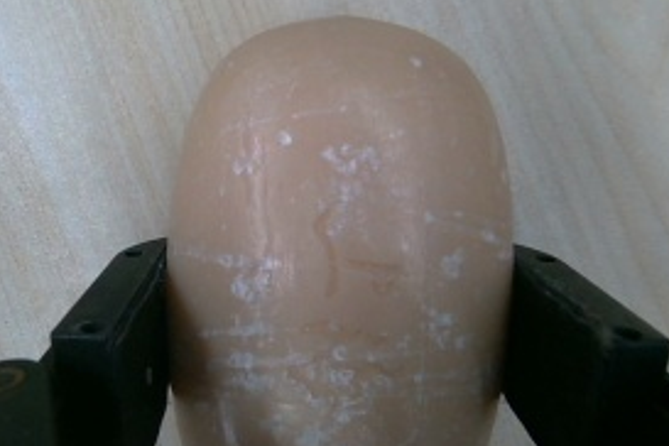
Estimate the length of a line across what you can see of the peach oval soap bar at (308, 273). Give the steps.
Real size: about 4.8 cm
Endpoints: (170, 273), (508, 273)
Size in the image = 508 - 170 = 338 px
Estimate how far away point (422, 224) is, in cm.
6.8
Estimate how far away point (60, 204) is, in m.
0.11
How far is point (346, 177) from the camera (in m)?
0.07
